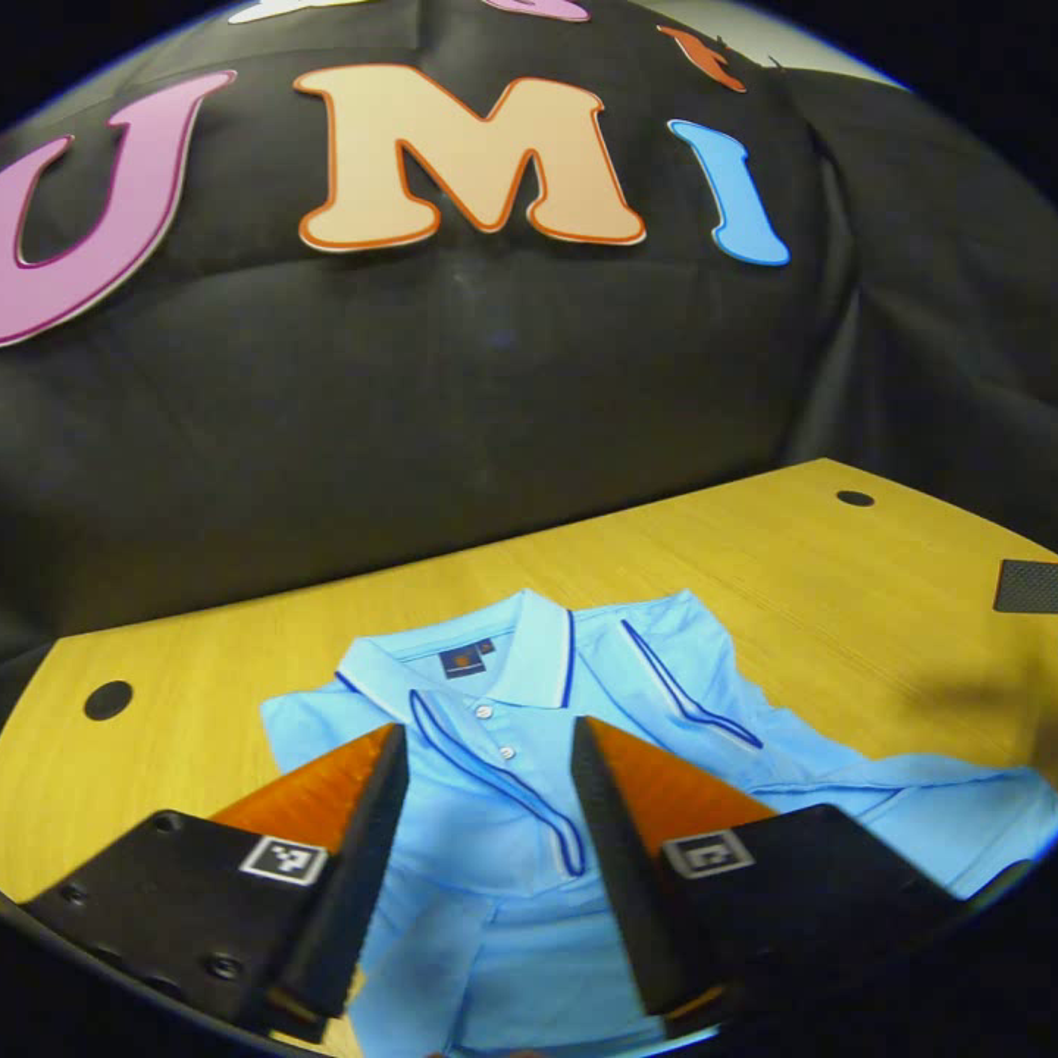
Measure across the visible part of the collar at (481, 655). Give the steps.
Actual size: about 16.0 cm
Opposite edges: (336, 673), (573, 645)
Apparent size = sqrt((573 - 336)^2 + (673 - 645)^2) = 239 px
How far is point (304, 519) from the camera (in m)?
0.392
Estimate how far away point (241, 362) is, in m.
0.313
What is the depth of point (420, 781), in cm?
21.4
